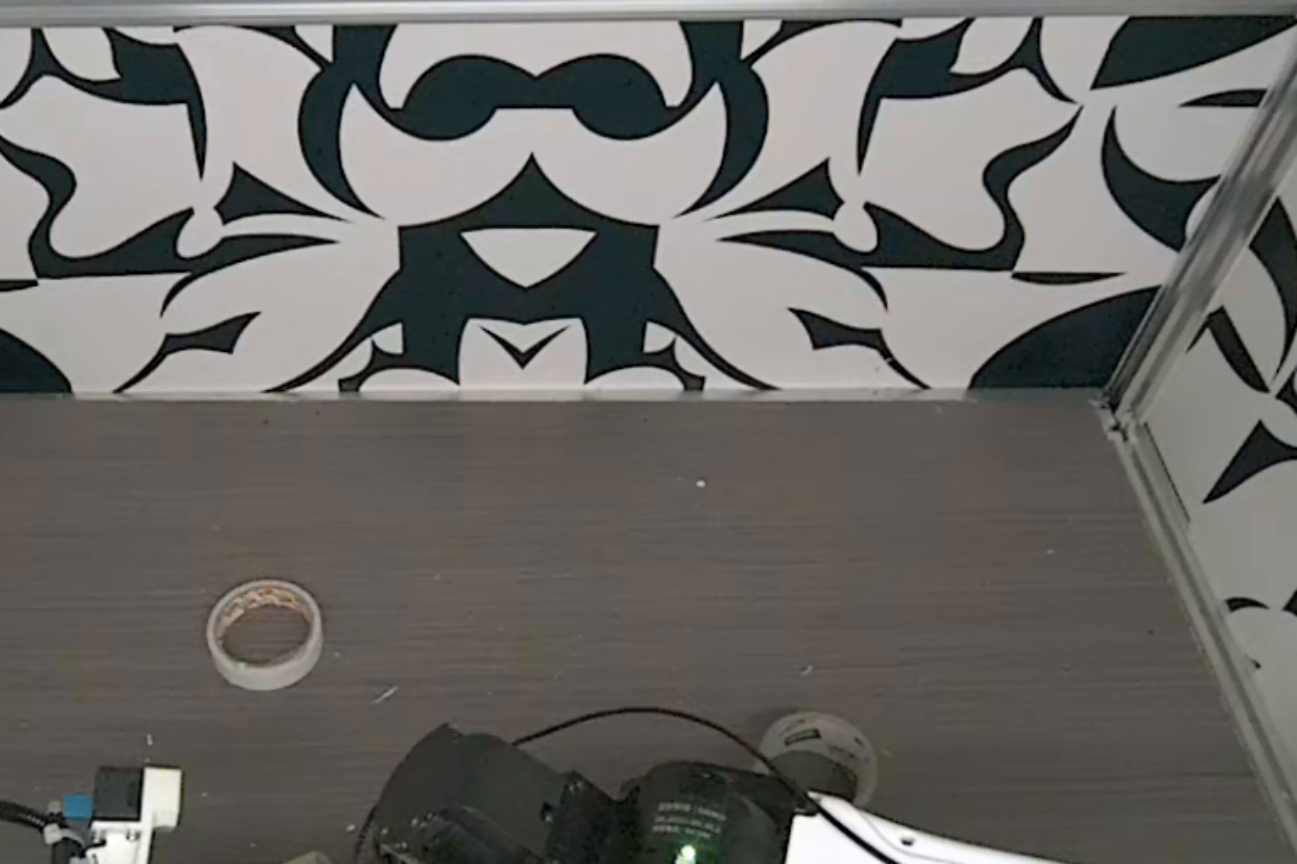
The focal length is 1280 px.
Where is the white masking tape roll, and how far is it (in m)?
(263, 634), 1.052 m
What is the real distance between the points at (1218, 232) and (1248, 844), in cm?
51.2
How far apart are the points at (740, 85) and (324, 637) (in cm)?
55.9
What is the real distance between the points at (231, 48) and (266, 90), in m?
0.044
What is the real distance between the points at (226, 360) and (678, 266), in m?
0.436
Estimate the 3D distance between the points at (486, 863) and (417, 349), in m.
0.769
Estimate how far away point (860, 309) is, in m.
1.210
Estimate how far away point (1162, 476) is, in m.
1.235
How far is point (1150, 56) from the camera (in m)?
1.020
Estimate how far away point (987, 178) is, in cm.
109.8
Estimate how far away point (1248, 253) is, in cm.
110.4
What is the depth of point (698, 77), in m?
1.027
